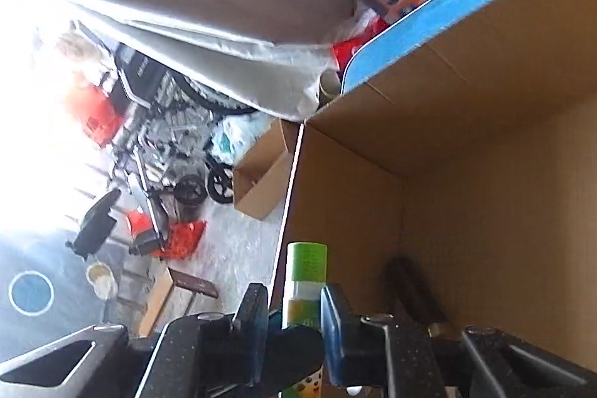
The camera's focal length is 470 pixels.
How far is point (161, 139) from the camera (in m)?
1.93
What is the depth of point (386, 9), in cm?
115.1
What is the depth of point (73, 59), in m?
2.31
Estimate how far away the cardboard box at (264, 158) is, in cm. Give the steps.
True size ~ 34.0 cm
Endpoints: (253, 216), (271, 124)
Size in pixels = sqrt((271 - 253)**2 + (216 - 124)**2) = 94 px
Distance from the camera = focal length * true size / size in pixels = 470 * 34.0 / 94 = 170.0 cm
